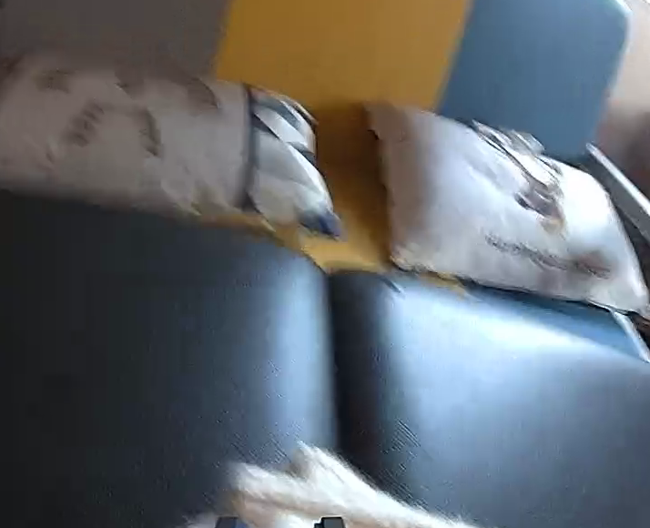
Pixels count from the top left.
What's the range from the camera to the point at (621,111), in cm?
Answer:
133.0 centimeters
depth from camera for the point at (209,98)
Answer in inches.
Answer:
28.7 inches
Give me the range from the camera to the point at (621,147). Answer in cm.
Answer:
137.7 centimeters
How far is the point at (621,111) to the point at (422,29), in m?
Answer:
0.761 meters
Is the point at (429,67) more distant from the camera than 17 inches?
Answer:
yep
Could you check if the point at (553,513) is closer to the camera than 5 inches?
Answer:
nope
